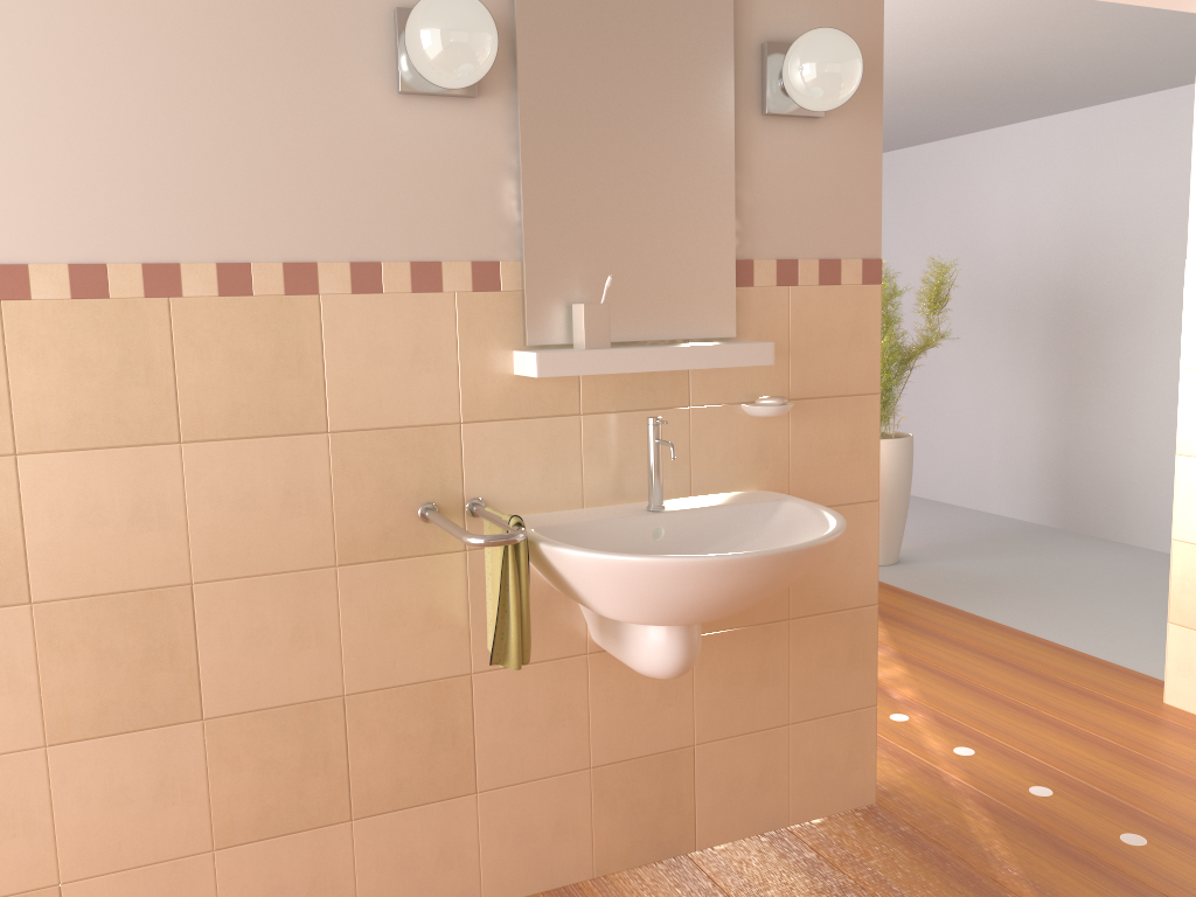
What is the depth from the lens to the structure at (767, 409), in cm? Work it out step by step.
Edge pixels: (741, 408), (792, 407)
Actual size parallel to the image plane: about 11.5 cm
Size in the image = sqrt((792 - 741)^2 + (408 - 407)^2) = 51 px
Focal length: about 1040 px
Depth = focal length * actual size / size in the image = 1040 * 11.5 / 51 = 234.5 cm
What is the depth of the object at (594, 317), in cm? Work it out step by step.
Edge pixels: (609, 275), (608, 348)
Actual size parallel to the image plane: about 15.1 cm
Size in the image = sqrt((609 - 608)^2 + (348 - 275)^2) = 73 px
Depth = focal length * actual size / size in the image = 1040 * 15.1 / 73 = 215.1 cm
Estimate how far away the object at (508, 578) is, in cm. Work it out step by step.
Edge pixels: (506, 514), (509, 668)
Actual size parallel to the image plane: about 29.9 cm
Size in the image = sqrt((509 - 506)^2 + (668 - 514)^2) = 154 px
Depth = focal length * actual size / size in the image = 1040 * 29.9 / 154 = 201.9 cm
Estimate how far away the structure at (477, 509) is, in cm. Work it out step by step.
Edge pixels: (419, 509), (526, 537)
Actual size parallel to the image plane: about 21.3 cm
Size in the image = sqrt((526 - 419)^2 + (537 - 509)^2) = 111 px
Depth = focal length * actual size / size in the image = 1040 * 21.3 / 111 = 199.6 cm
